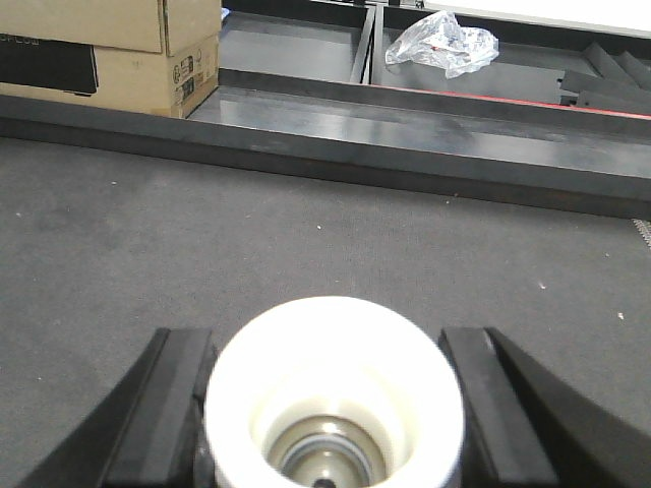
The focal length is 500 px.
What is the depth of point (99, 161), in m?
0.817
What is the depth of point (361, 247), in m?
0.710
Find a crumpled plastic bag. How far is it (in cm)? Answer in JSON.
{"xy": [441, 42], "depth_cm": 146.1}
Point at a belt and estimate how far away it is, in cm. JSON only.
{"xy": [152, 234], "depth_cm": 69.3}
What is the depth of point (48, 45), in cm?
74.8
